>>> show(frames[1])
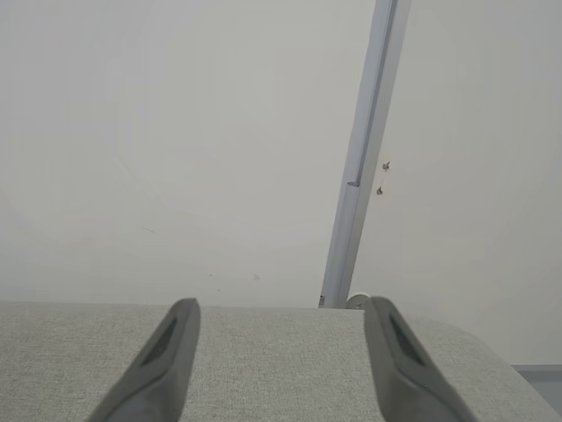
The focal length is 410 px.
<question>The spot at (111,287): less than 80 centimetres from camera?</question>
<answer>yep</answer>
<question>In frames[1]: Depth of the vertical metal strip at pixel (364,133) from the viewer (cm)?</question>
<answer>57.1</answer>
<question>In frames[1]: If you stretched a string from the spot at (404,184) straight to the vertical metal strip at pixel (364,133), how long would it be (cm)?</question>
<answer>13.1</answer>
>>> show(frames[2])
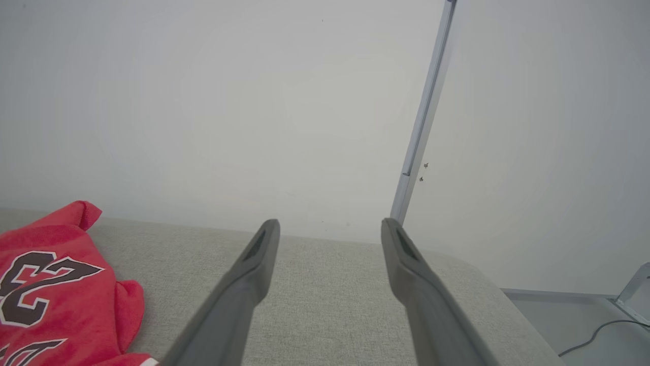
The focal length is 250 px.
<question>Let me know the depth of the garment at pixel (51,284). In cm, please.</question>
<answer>21.0</answer>
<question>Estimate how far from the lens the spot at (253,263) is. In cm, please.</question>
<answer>8.6</answer>
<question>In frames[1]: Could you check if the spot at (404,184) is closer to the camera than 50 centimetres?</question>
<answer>nope</answer>
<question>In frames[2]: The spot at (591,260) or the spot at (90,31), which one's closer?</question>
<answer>spot at (90,31)</answer>
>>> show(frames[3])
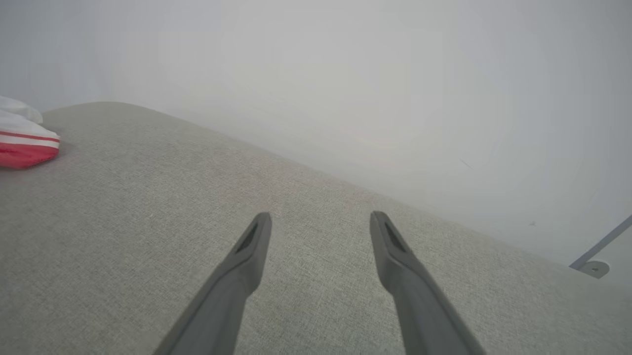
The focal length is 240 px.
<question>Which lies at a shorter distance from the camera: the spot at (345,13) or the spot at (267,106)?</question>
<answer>spot at (345,13)</answer>
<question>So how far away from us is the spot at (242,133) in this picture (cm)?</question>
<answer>57.9</answer>
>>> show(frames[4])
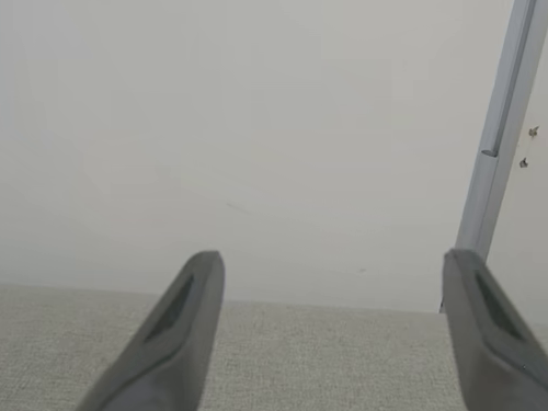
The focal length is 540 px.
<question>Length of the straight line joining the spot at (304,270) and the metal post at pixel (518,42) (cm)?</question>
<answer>34.6</answer>
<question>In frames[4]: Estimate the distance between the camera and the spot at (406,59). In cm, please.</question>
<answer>54.2</answer>
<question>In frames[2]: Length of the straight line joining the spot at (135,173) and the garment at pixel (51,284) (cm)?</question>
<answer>41.3</answer>
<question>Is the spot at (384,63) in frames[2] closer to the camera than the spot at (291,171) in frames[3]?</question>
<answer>nope</answer>
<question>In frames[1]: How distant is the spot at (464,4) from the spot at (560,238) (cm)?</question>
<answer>46.8</answer>
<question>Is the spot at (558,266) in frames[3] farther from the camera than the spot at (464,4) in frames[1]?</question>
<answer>nope</answer>
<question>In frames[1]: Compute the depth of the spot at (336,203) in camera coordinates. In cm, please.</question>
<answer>58.3</answer>
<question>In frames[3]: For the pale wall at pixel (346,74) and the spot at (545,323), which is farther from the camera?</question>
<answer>pale wall at pixel (346,74)</answer>
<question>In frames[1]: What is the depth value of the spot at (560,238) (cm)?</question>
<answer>75.7</answer>
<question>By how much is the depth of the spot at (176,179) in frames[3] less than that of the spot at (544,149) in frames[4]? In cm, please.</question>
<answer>31.7</answer>
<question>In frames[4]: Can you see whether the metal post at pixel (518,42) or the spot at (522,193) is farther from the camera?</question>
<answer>spot at (522,193)</answer>
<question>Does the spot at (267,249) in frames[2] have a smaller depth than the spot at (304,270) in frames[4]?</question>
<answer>yep</answer>
